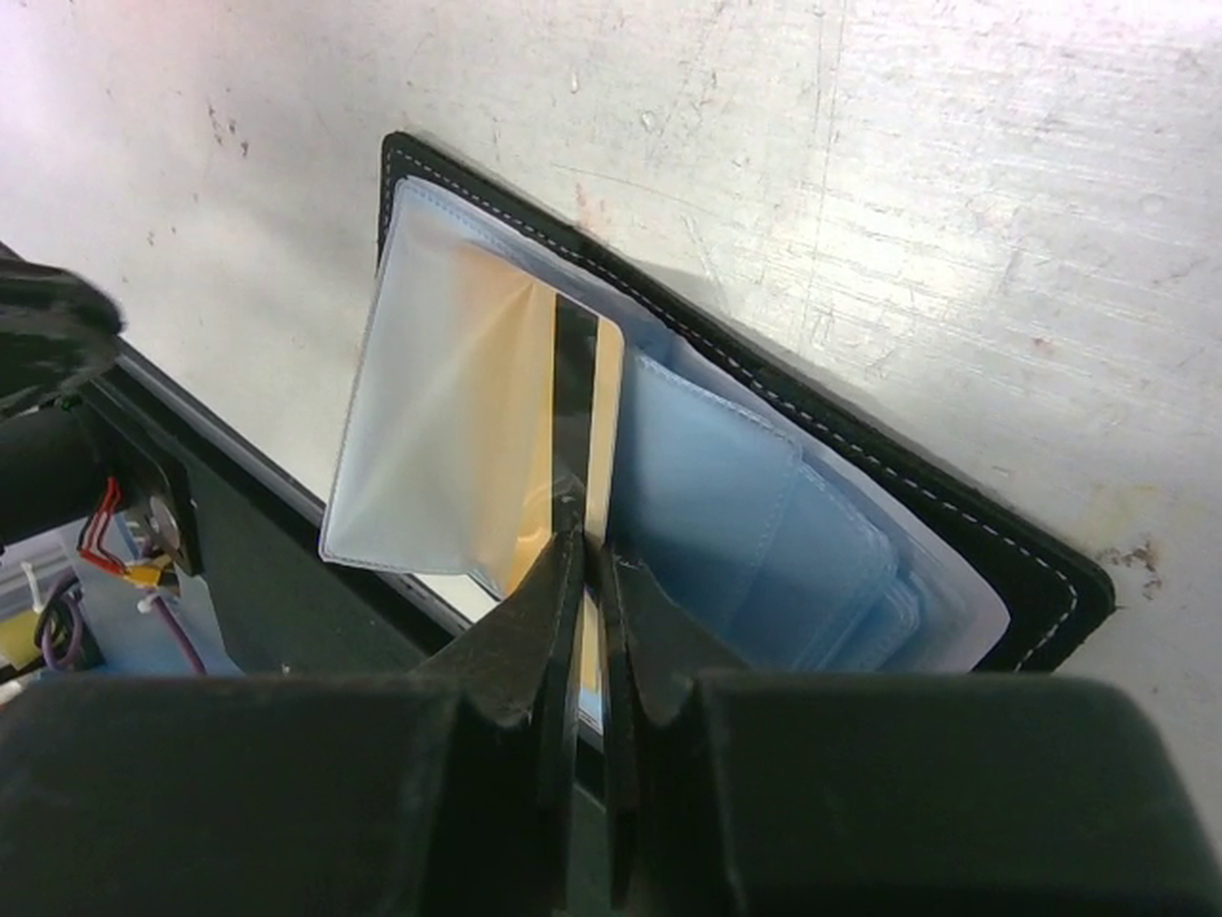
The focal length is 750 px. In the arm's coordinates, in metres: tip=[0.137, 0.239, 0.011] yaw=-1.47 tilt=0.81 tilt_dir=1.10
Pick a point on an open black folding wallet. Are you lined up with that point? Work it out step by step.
Open black folding wallet: pixel (764, 518)
Where the gripper would land if lowered vertically: (633, 524)
Offset right in the picture ≈ 0.034 m
Offset up in the picture ≈ 0.021 m
Picture right, in the arm's axes = (cos(yaw), sin(yaw)) = (cos(-1.47), sin(-1.47)) = (0.101, -0.995)
Picture up, in the arm's axes = (-sin(yaw), cos(yaw)) = (0.995, 0.101)
Move = offset right · picture right + offset up · picture up = 0.034 · (0.101, -0.995) + 0.021 · (0.995, 0.101) = (0.024, -0.032) m
New position = tip + move = (0.137, 0.239) + (0.024, -0.032) = (0.161, 0.207) m
Length of the move = √(0.024² + (-0.032)²) = 0.040 m
Lined up (within 0.02 m)? 0.040 ≥ 0.02, so no
